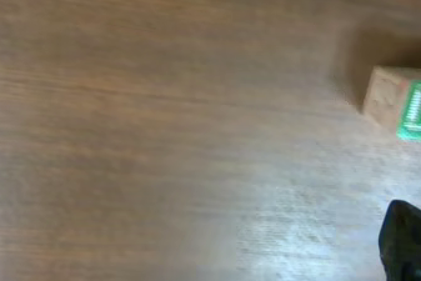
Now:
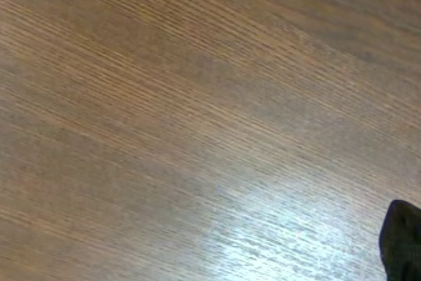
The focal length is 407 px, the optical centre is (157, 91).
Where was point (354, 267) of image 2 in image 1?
[302, 197]
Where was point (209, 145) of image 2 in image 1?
[99, 119]
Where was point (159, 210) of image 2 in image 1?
[80, 199]
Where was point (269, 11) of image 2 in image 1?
out of view
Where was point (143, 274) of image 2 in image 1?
[92, 267]
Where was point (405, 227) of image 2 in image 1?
on the gripper
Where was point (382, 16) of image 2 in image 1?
out of view
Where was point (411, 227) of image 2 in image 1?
on the gripper
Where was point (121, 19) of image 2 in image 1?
out of view
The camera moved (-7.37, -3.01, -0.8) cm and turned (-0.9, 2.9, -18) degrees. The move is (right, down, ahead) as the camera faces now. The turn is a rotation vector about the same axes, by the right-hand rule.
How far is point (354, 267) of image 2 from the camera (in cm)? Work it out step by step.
In image 1: (302, 197)
Lens distortion: small
Corrected for the turn = (302, 197) rotated by (0.9, -2.9, 18) degrees = (241, 224)
Disparity in x = 241 - 354 = -113 px
Pixels from centre = 241 - 157 = 84 px
Depth = (focal length × move right - pixels from centre × move ahead) / disparity = (407 × (-7.37) - 84 × (-0.8)) / (-113) = (-2999.59 - (-67.2)) / (-113) = -2932.39 / (-113) = 26.0 cm
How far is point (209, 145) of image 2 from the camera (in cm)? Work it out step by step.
In image 1: (99, 119)
Lens distortion: small
Corrected for the turn = (99, 119) rotated by (0.9, -2.9, 18) degrees = (73, 90)
Disparity in x = 73 - 209 = -136 px
Pixels from centre = 73 - 157 = -84 px
Depth = (focal length × move right - pixels from centre × move ahead) / disparity = (407 × (-7.37) - (-84) × (-0.8)) / (-136) = (-2999.59 - 67.2) / (-136) = -3066.79 / (-136) = 22.5 cm
